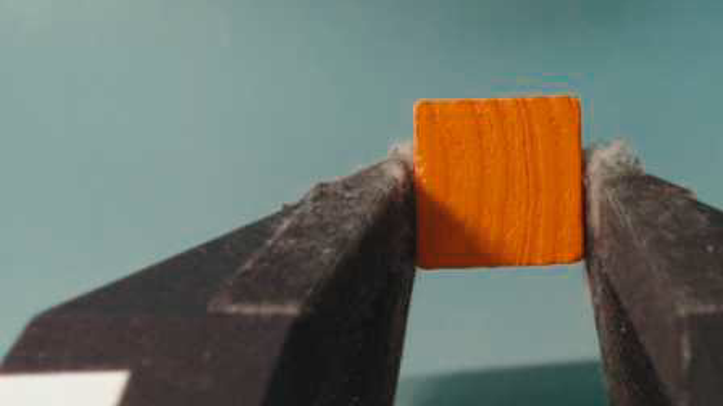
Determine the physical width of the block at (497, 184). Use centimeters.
2.4 cm
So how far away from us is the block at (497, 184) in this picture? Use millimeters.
149 mm
